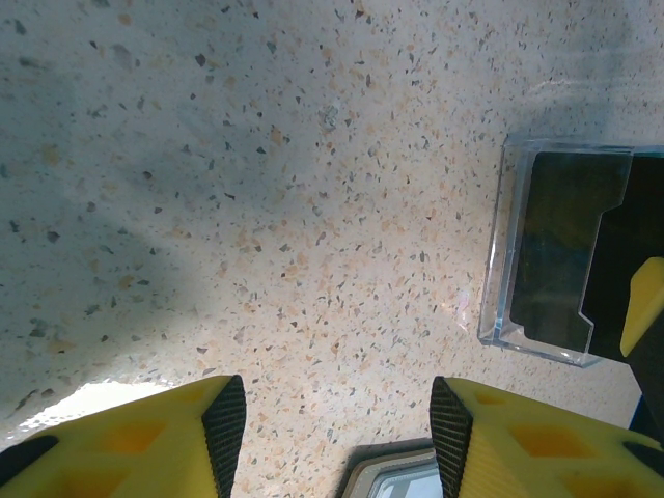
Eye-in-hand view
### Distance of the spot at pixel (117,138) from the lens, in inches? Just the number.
3.5

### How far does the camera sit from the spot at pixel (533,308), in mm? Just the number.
198

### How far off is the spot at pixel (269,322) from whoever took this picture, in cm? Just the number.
12.6

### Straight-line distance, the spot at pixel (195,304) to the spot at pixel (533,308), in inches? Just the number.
6.4

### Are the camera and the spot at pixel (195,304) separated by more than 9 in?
no

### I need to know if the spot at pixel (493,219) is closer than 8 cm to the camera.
no

